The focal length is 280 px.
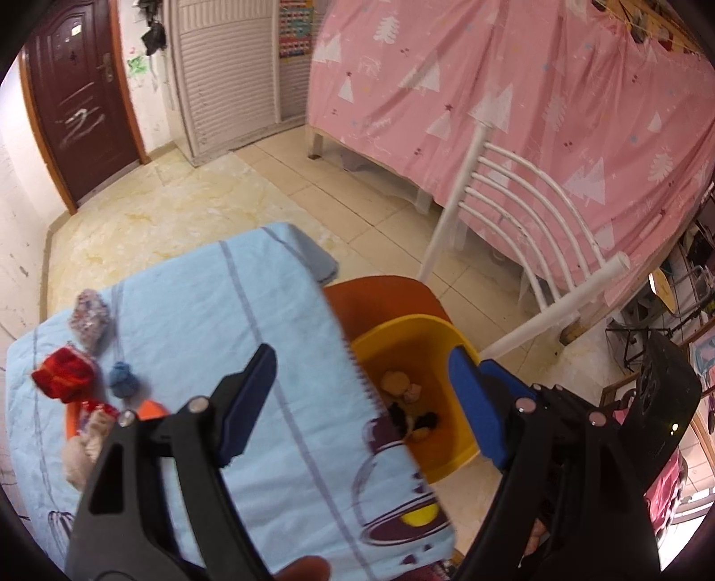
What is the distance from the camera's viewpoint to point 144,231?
125.5 cm

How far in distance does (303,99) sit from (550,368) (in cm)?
256.7

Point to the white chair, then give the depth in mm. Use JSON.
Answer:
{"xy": [527, 210], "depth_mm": 409}

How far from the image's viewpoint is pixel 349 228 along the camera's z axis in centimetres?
140.0

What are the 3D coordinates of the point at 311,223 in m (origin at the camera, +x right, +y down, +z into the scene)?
(-0.262, -0.307, 1.394)

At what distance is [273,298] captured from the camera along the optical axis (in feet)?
0.88

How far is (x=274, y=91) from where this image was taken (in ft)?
5.44

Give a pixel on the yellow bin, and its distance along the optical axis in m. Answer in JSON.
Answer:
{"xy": [452, 331], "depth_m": 0.390}

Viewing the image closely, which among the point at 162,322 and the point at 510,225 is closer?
the point at 162,322

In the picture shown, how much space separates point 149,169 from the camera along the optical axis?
5.292ft

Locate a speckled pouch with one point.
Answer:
(90, 313)

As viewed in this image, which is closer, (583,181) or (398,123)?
(583,181)

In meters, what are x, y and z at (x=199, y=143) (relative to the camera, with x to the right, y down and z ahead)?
(-1.154, -0.984, 1.523)

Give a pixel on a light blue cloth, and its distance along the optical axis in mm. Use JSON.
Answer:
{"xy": [201, 304], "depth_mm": 254}

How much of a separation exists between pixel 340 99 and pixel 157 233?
1.29m

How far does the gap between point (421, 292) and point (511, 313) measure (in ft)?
2.51

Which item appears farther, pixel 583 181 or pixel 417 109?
pixel 417 109

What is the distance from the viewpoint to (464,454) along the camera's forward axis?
0.960 ft

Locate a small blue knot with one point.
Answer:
(123, 380)

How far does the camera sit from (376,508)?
0.544 feet

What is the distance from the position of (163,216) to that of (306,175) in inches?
37.67

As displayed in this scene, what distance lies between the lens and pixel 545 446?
0.167 ft
